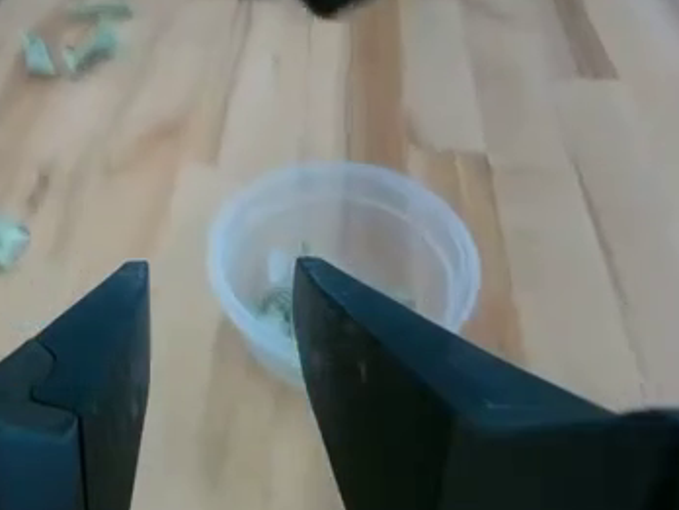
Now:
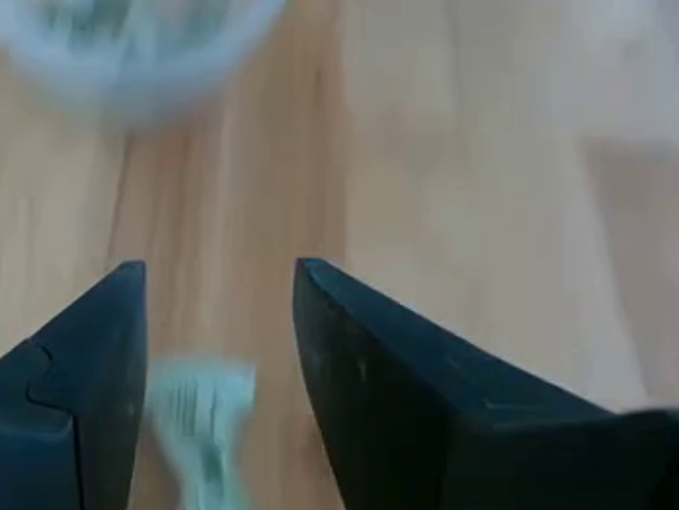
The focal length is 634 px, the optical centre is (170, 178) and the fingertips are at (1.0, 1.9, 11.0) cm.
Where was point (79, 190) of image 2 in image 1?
[297, 455]
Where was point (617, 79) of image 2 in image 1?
out of view
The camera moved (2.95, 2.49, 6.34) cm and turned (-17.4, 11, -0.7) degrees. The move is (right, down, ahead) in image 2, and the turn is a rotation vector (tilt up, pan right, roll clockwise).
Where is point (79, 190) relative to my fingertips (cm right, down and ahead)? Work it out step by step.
In image 1: (297, 455)
Lens distortion: small
Without the rotation = (297, 455) rotated by (17.4, -11, 0.7) degrees = (166, 244)
Disparity in x = 166 - 79 = 87 px
Pixels from centre = 166 - 170 = -4 px
Depth = (focal length × move right - pixels from centre × move ahead) / disparity = (634 × 2.95 - (-4) × 6.34) / 87 = (1870.3 - (-25.36)) / 87 = 1895.66 / 87 = 21.8 cm
Right of the camera = (x - centre x) × depth / focal length = (79 - 170) × 21.8 / 634 = -3.1 cm
Down from the camera = (y - centre y) × depth / focal length = (190 - 178) × 21.8 / 634 = 0.4 cm
Offset = (right, down, depth) - fingertips = (-3.1, 0.4, 21.8) - (1.0, 1.9, 11.0) = (-4.1, -1.5, 10.8) cm
Between the fingers? no
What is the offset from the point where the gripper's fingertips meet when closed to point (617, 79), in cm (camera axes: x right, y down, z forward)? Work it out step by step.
In image 1: out of view, so can't triangulate
Depth ≈ 24.7 cm
Right of the camera ≈ 17.7 cm
Down from the camera ≈ -3.9 cm
Offset = (right, down, depth) - fingertips = (17.7, -3.9, 24.7) - (1.0, 1.9, 11.0) = (16.7, -5.8, 13.7) cm
Between the fingers? no
